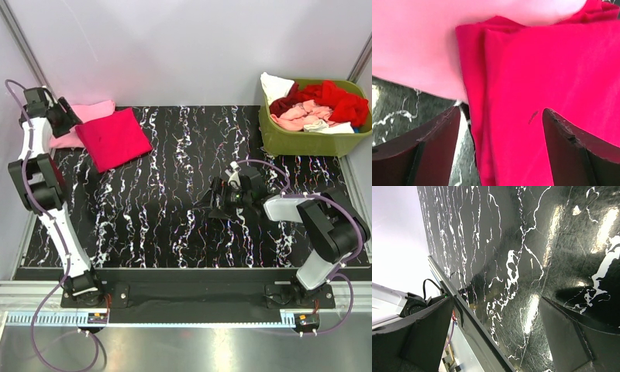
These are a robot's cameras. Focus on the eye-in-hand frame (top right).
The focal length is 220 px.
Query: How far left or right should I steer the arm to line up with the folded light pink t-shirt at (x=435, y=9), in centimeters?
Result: 6.2 centimeters to the left
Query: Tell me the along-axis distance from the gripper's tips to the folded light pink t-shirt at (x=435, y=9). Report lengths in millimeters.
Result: ~102 millimeters
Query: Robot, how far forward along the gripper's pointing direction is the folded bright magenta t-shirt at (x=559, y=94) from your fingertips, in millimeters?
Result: ~72 millimeters
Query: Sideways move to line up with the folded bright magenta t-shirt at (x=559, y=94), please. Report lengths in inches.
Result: 2.5 inches to the right
